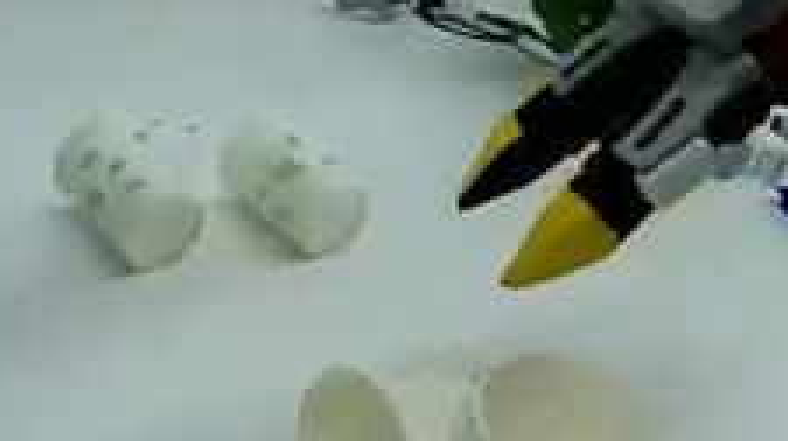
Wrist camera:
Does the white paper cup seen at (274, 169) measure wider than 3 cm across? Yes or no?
yes
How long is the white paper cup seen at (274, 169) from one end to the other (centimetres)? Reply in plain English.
Around 10.5 cm, longest side.
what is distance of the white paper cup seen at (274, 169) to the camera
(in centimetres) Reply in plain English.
Somewhere near 47.1 cm.
